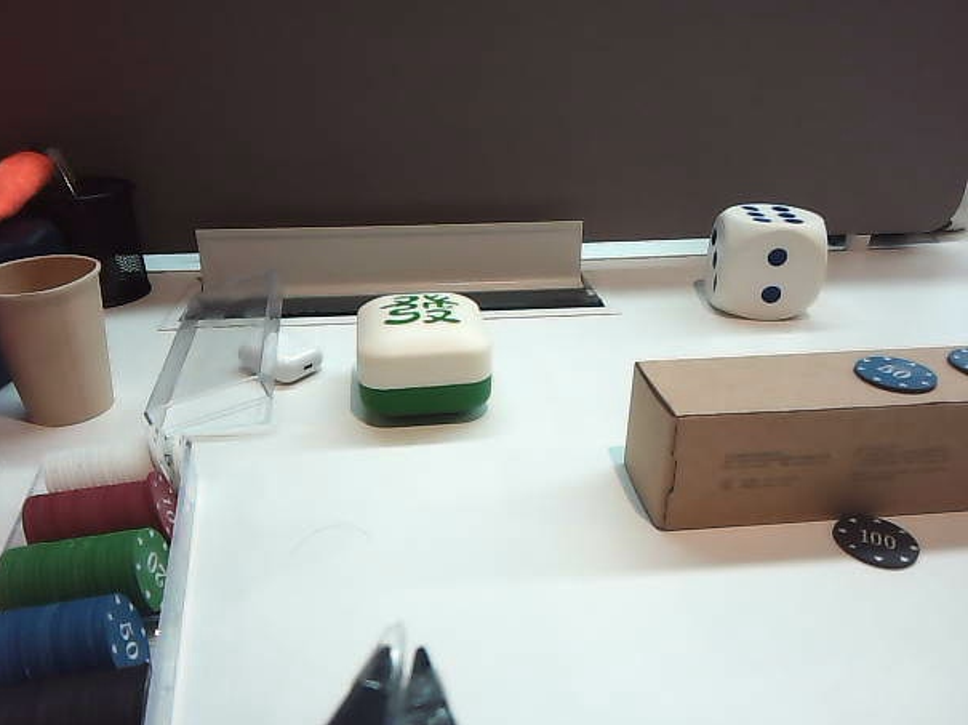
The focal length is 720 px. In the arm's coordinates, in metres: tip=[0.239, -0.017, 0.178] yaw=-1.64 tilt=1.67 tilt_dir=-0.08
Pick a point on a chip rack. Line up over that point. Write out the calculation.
Chip rack: at (80, 631)
Where the gripper would land: below the picture
Gap right in the picture ≈ -0.137 m
Gap up in the picture ≈ 0.134 m
Picture right, in the arm's axes = (cos(yaw), sin(yaw)) = (cos(-1.64), sin(-1.64)) = (-0.069, -0.998)
Picture up, in the arm's axes = (-sin(yaw), cos(yaw)) = (0.998, -0.069)
Move = gap right × picture right + gap up × picture up = -0.137 × (-0.069, -0.998) + 0.134 × (0.998, -0.069) = (0.143, 0.127) m
Goal = tip + move = (0.239, -0.017) + (0.143, 0.127) = (0.382, 0.110) m
Distance to move = √(0.143² + 0.127²) = 0.191 m
Lined up to begin with (within 0.02 m)? 0.191 ≥ 0.02, so no
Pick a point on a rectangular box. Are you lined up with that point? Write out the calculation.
Rectangular box: at (791, 450)
Where the gripper would land: below the picture
Gap right in the picture ≈ 0.162 m
Gap up in the picture ≈ 0.248 m
Picture right, in the arm's axes = (cos(yaw), sin(yaw)) = (cos(-1.64), sin(-1.64)) = (-0.069, -0.998)
Picture up, in the arm's axes = (-sin(yaw), cos(yaw)) = (0.998, -0.069)
Move = gap right × picture right + gap up × picture up = 0.162 × (-0.069, -0.998) + 0.248 × (0.998, -0.069) = (0.236, -0.179) m
Goal = tip + move = (0.239, -0.017) + (0.236, -0.179) = (0.475, -0.196) m
Distance to move = √(0.236² + (-0.179)²) = 0.296 m
Lined up (within 0.02 m)? 0.296 ≥ 0.02, so no
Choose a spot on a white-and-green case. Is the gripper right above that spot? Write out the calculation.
White-and-green case: at (423, 354)
Where the gripper would land: below the picture
Gap right in the picture ≈ -0.025 m
Gap up in the picture ≈ 0.349 m
Picture right, in the arm's axes = (cos(yaw), sin(yaw)) = (cos(-1.64), sin(-1.64)) = (-0.069, -0.998)
Picture up, in the arm's axes = (-sin(yaw), cos(yaw)) = (0.998, -0.069)
Move = gap right × picture right + gap up × picture up = -0.025 × (-0.069, -0.998) + 0.349 × (0.998, -0.069) = (0.350, 0.001) m
Goal = tip + move = (0.239, -0.017) + (0.350, 0.001) = (0.589, -0.016) m
Distance to move = √(0.350² + 0.001²) = 0.350 m
Lined up (within 0.02 m)? 0.350 ≥ 0.02, so no
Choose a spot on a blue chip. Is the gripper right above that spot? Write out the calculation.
Blue chip: at (893, 373)
Where the gripper would land: below the picture
Gap right in the picture ≈ 0.224 m
Gap up in the picture ≈ 0.279 m
Picture right, in the arm's axes = (cos(yaw), sin(yaw)) = (cos(-1.64), sin(-1.64)) = (-0.069, -0.998)
Picture up, in the arm's axes = (-sin(yaw), cos(yaw)) = (0.998, -0.069)
Move = gap right × picture right + gap up × picture up = 0.224 × (-0.069, -0.998) + 0.279 × (0.998, -0.069) = (0.263, -0.243) m
Goal = tip + move = (0.239, -0.017) + (0.263, -0.243) = (0.502, -0.260) m
Distance to move = √(0.263² + (-0.243)²) = 0.358 m
Lined up (within 0.02 m)? 0.358 ≥ 0.02, so no
